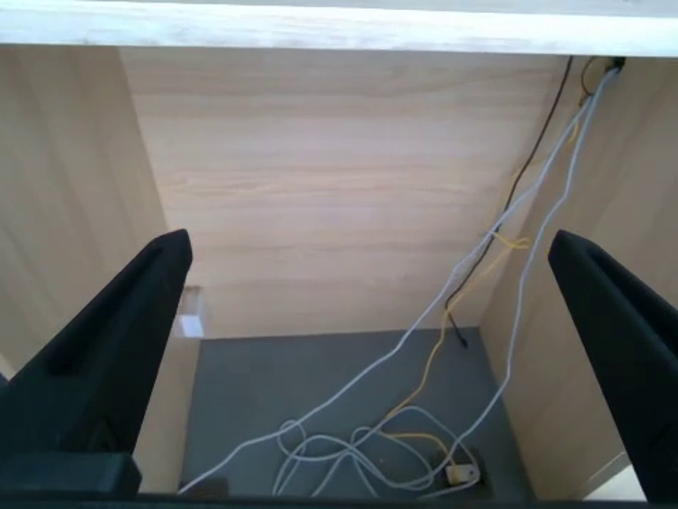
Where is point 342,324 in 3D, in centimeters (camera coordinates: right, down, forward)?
(0.6, 17.6, 115.3)

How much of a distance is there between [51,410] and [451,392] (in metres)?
1.098

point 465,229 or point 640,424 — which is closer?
point 640,424

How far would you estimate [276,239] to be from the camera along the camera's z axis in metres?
0.930

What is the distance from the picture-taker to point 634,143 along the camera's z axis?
67.1 centimetres

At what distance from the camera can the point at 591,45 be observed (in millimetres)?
251

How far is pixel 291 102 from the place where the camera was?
730 mm

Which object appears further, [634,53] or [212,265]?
[212,265]

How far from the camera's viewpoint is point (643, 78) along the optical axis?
656mm

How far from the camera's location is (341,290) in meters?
1.063

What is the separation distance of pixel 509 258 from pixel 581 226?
239 mm

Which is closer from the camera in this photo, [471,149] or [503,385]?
[471,149]

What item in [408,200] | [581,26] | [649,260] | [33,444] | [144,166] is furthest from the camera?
[408,200]

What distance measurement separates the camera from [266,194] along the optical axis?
84.9 cm

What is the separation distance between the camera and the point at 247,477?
0.949 meters

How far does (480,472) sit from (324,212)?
63.8 centimetres

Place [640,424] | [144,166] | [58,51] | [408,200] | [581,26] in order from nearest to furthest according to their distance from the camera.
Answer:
[640,424], [581,26], [58,51], [144,166], [408,200]

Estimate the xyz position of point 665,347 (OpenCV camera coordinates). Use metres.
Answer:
(0.064, 0.018, 0.091)

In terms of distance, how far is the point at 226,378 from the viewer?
1066mm

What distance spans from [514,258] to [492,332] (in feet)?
0.705

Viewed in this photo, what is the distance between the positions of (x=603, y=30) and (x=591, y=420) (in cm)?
73.3

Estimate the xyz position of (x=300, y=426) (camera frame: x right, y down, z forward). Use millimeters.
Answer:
(-87, 377, 1014)

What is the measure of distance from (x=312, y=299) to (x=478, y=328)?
438mm
